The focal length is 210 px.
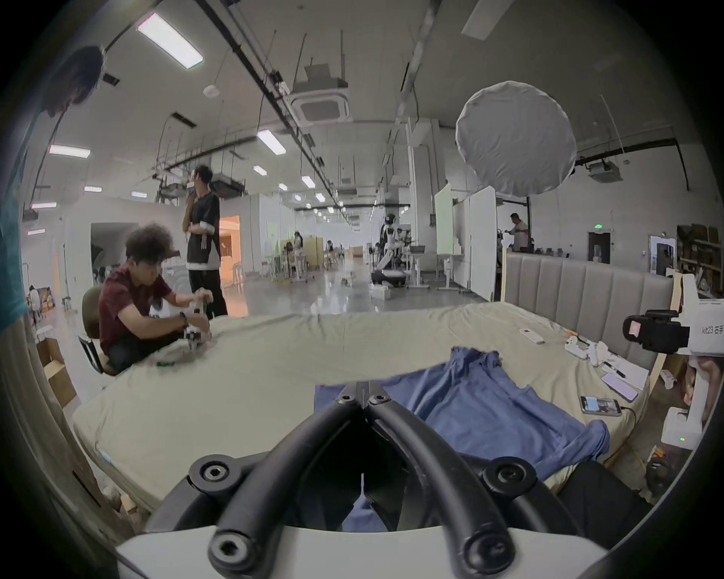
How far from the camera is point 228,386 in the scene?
526mm

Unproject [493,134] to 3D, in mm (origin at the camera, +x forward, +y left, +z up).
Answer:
(956, -832, 996)

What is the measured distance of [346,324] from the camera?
106.6 cm

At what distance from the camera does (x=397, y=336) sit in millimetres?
901

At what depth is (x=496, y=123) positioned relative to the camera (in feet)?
2.90

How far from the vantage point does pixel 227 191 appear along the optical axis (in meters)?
5.81

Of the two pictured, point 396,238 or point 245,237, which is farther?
point 245,237

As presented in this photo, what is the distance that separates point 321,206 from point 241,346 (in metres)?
7.46

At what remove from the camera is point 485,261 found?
117.15 inches

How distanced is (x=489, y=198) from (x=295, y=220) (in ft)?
21.33

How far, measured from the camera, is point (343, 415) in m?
0.08

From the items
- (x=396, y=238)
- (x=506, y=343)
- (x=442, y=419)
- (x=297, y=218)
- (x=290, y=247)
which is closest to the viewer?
(x=442, y=419)

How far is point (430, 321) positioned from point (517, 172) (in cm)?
118.8

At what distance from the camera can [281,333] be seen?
0.95 m

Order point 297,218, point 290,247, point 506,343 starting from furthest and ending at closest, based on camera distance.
point 297,218 → point 290,247 → point 506,343

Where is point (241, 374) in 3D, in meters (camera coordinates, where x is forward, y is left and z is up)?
(0.600, 0.398, -0.278)

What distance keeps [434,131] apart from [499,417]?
769.0 cm

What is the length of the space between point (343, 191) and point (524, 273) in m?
7.76

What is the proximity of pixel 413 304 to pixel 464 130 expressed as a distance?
2472 mm

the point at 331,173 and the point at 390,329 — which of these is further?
the point at 331,173

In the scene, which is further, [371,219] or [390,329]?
[371,219]

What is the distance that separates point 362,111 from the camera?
5.02 m

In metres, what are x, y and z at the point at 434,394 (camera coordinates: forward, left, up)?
(0.484, -0.184, -0.264)
